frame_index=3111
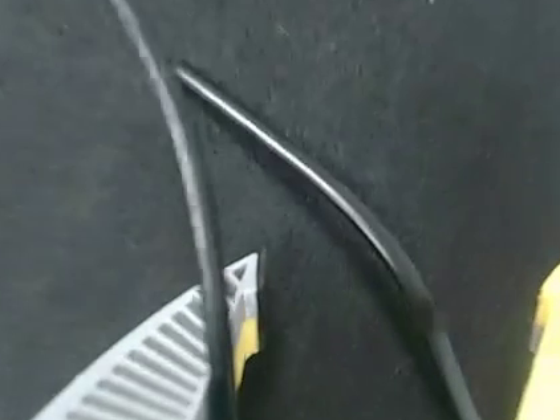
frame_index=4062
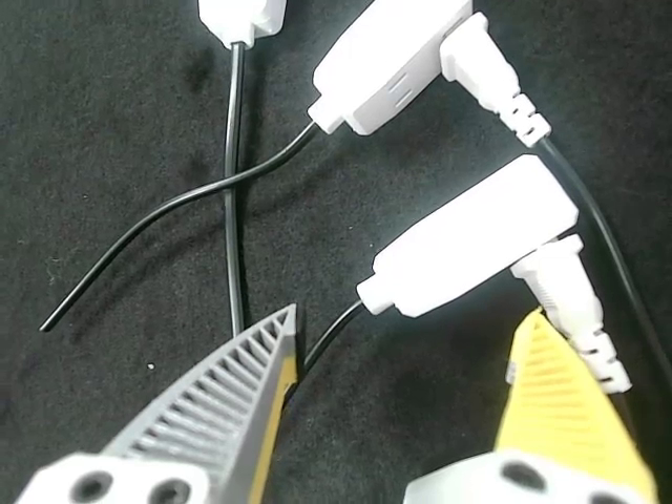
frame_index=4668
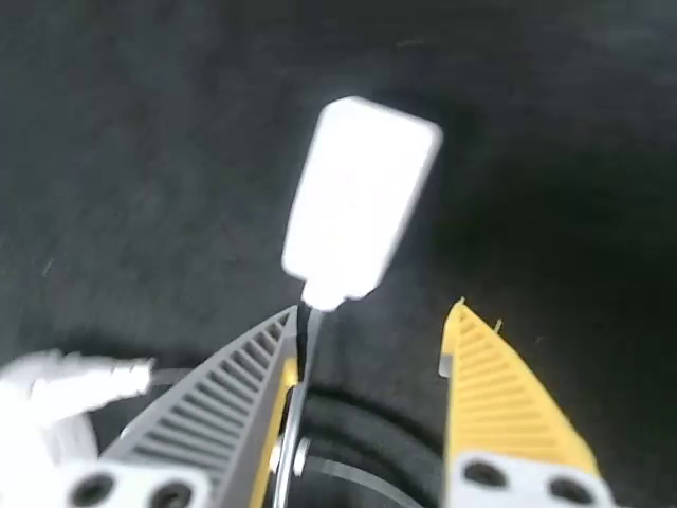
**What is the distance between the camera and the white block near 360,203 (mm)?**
126 millimetres

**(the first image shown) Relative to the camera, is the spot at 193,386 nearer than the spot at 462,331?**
yes

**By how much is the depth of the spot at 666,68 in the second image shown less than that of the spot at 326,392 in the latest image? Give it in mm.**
35 millimetres

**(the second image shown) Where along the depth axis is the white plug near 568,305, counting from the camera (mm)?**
115 millimetres

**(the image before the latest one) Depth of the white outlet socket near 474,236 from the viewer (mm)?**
116 millimetres

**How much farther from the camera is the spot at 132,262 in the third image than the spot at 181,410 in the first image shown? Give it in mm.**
91 millimetres

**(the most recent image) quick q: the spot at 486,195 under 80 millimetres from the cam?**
no

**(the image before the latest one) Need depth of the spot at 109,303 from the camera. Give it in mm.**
179 millimetres

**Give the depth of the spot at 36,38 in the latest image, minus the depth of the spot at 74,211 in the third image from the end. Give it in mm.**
55 millimetres

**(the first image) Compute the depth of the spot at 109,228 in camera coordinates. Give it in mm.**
125 millimetres

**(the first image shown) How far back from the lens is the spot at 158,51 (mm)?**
131 millimetres

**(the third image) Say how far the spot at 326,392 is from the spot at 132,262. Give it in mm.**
87 millimetres

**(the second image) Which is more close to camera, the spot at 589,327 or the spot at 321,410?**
the spot at 589,327

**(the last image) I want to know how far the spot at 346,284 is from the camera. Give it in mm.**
131 millimetres

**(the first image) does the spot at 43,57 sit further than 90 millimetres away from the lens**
yes

